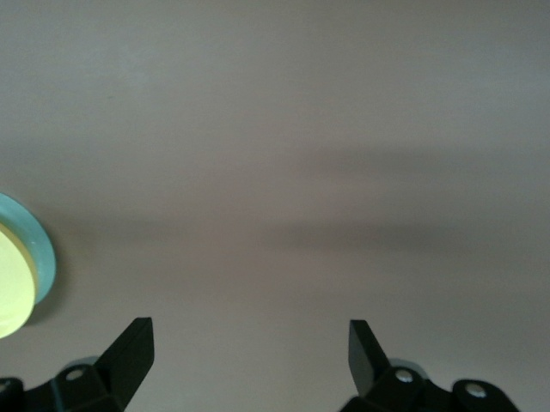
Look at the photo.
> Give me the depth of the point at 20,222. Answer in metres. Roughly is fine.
About 0.39 meters.
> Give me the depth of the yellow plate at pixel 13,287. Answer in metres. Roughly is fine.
About 0.39 meters.
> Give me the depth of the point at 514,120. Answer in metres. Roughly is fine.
About 0.37 meters.
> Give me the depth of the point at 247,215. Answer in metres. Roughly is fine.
About 0.40 meters.
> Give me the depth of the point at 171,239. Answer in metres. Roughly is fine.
About 0.42 meters.
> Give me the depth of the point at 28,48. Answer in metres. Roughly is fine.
About 0.36 meters.
